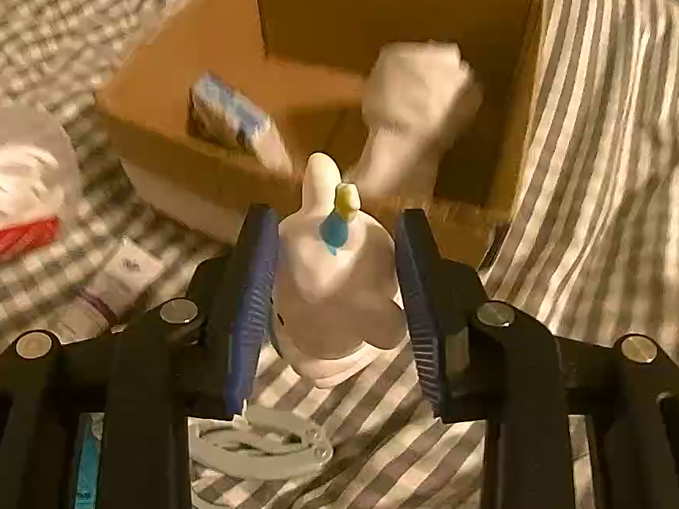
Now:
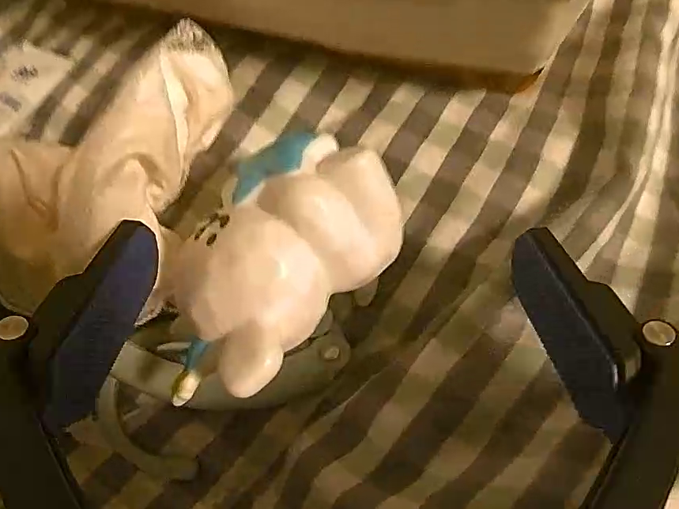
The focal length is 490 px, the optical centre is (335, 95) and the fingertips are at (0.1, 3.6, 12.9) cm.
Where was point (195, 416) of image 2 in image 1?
[239, 483]
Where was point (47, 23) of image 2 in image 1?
[142, 228]
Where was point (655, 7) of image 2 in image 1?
[552, 261]
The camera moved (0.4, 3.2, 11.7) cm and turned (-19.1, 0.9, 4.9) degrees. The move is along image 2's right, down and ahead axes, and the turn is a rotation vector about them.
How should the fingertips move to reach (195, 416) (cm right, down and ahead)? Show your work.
Match in image 1: (239, 483)
Lens distortion: too large to triangulate
Estimated depth ≈ 11.7 cm
Right of the camera ≈ -4.1 cm
Down from the camera ≈ 9.4 cm
Offset = (right, down, depth) − fingertips = (-4.1, 9.4, 11.7) − (0.1, 3.6, 12.9) = (-4.2, 5.8, -1.2) cm
Between the fingers? no
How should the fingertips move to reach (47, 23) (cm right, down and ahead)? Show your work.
Match in image 1: (142, 228)
Lens distortion: too large to triangulate
Estimated depth ≈ 20.3 cm
Right of the camera ≈ -13.8 cm
Down from the camera ≈ -3.4 cm
Offset = (right, down, depth) − fingertips = (-13.8, -3.4, 20.3) − (0.1, 3.6, 12.9) = (-13.9, -7.0, 7.4) cm
Between the fingers? no
